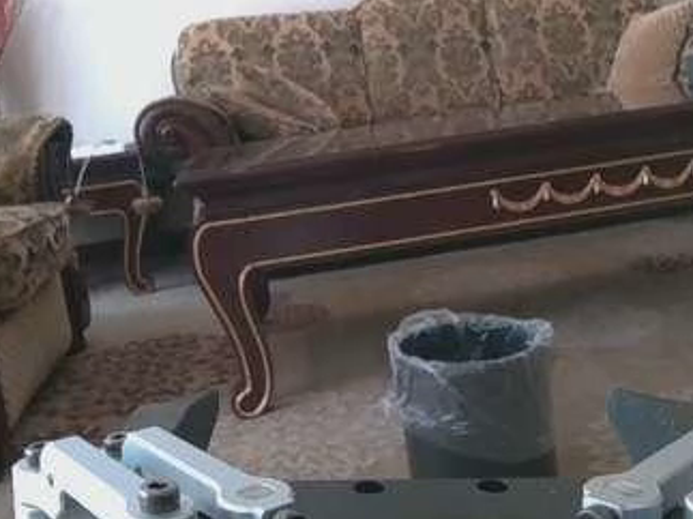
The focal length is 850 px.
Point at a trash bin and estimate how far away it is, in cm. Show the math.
Location: (473, 372)
Opposite edges: (392, 395), (548, 393)
Size in pixels = √((548 - 392)² + (395 - 393)²) = 156 px
Real size ≈ 21.3 cm
Depth = focal length × real size / size in pixels = 850 × 21.3 / 156 = 116.1 cm
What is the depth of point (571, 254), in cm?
272.9
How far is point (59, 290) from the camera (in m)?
2.19
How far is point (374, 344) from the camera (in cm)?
209.1
